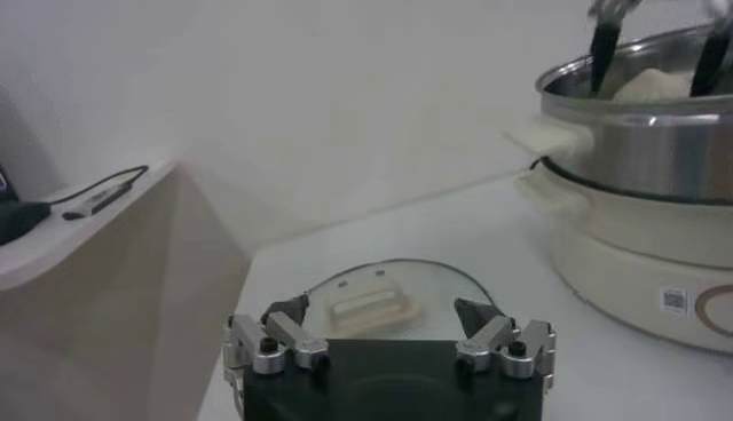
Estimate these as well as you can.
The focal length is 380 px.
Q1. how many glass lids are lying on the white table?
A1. just one

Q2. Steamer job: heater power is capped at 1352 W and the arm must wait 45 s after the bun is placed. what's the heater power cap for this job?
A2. 1352 W

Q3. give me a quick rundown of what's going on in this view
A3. A white table against a pale wall holds a cream and steel cooking pot on the right, with dark gripper tips reaching in near a pale lump of food. A clear round cover with a cream handle lies on the table behind the gripper at the bottom. A white shelf with some dark items on it is on the left.

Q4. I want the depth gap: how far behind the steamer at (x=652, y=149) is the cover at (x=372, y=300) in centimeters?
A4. 14.9

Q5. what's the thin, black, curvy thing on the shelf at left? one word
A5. cable

